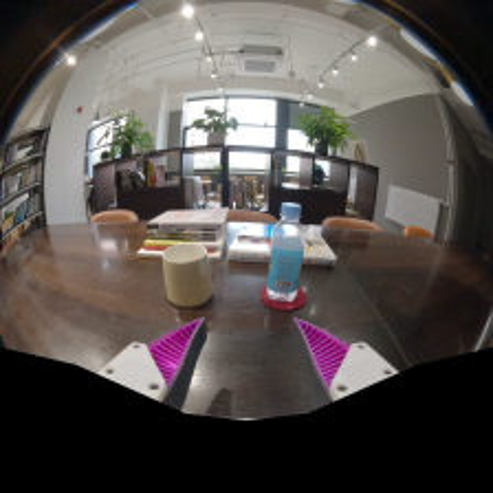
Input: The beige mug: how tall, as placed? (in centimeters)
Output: Around 8.9 cm
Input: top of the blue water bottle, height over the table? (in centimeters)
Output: Around 16.9 cm
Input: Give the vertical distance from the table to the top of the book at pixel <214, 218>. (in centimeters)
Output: Around 8.1 cm
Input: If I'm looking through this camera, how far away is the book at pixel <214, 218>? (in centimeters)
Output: Around 56.7 cm
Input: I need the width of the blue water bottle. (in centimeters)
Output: Around 5.0 cm
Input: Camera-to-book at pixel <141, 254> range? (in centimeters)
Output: Around 47.4 cm
